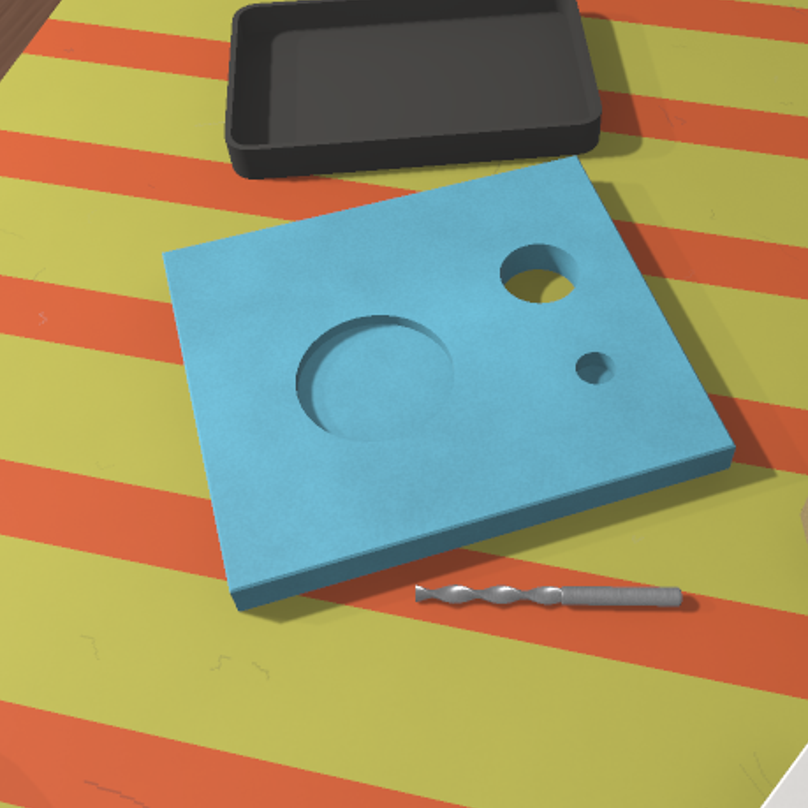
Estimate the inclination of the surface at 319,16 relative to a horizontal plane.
90°.
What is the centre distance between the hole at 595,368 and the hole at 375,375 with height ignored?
50 millimeters.
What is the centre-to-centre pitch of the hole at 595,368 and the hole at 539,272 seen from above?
32 millimeters.
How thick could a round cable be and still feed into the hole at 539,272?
20 millimeters.
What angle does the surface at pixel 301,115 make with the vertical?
90°.
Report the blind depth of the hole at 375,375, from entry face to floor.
3 millimeters.
